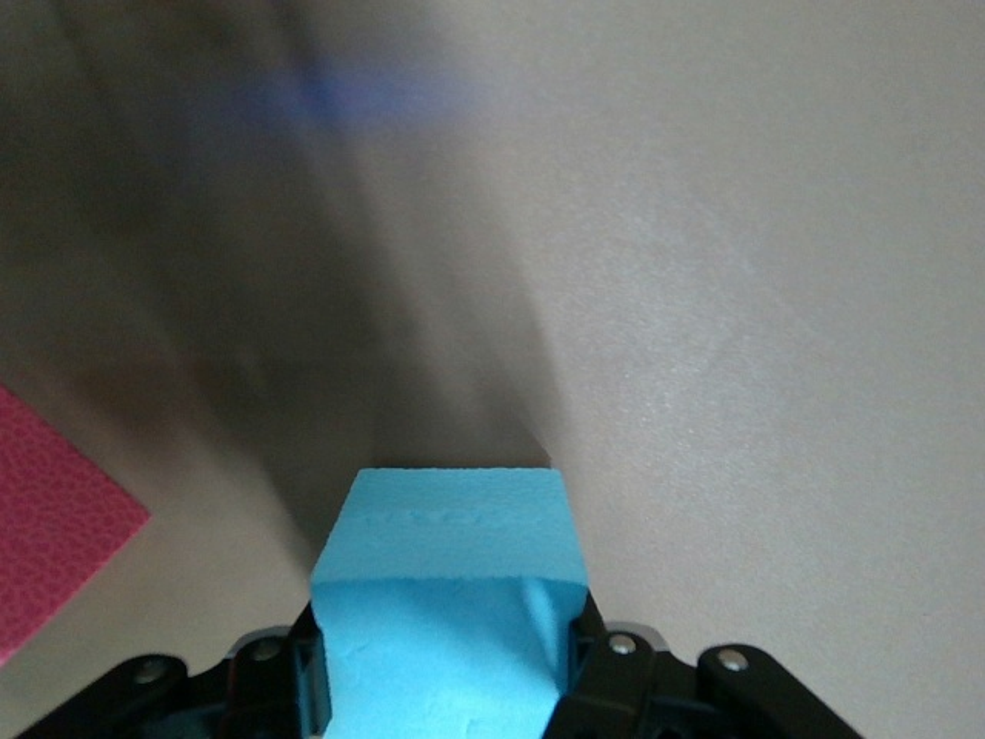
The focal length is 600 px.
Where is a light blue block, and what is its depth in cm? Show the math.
Pixel: (450, 588)
Endpoints: (313, 604), (584, 604)
Size in pixels = 584 - 313 = 271 px
True size ≈ 5.5 cm
Distance = focal length × true size / size in pixels = 600 × 5.5 / 271 = 12.2 cm
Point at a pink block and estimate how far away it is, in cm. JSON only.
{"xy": [66, 516], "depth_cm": 16.0}
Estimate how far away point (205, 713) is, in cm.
10.2
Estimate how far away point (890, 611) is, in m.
0.20
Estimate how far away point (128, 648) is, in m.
0.19
